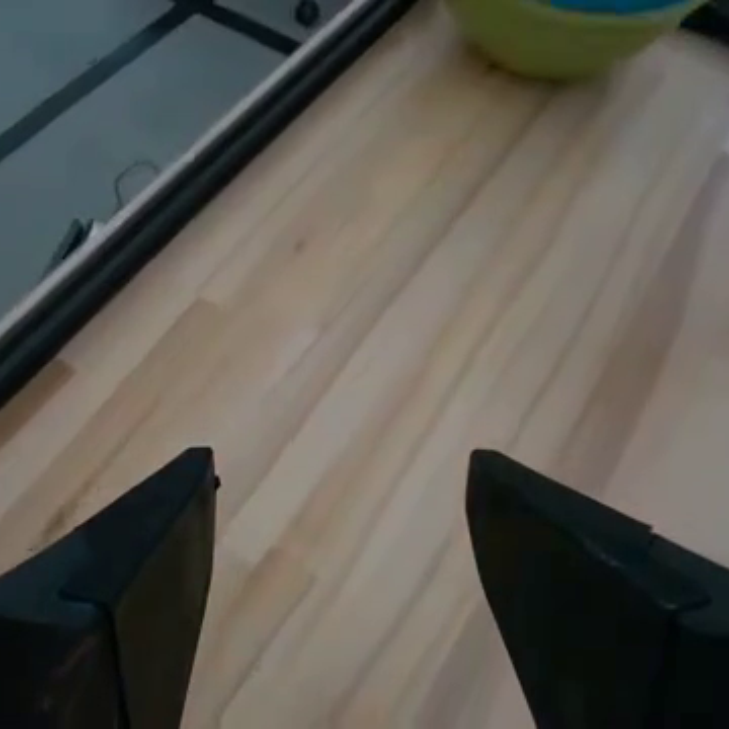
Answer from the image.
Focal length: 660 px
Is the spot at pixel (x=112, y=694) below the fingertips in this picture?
yes
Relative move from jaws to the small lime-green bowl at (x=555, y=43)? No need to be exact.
6 inches right / 4 inches up / 14 inches forward
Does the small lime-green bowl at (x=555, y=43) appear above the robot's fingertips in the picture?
yes
